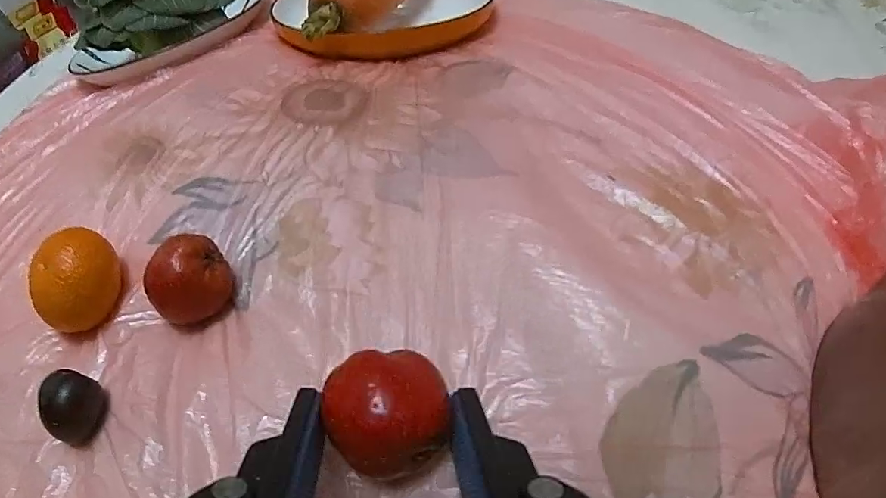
A grasp on the small red fruit located at (x=383, y=402) requires a jaw opening of about 1.2in.
The vector from the small red fruit located at (x=383, y=402) to the dark fruit located at (x=73, y=406) has a length of 4.4in.
In the depth comparison of the small red fruit located at (x=383, y=402) and the dark fruit located at (x=73, y=406), the closer one is the small red fruit.
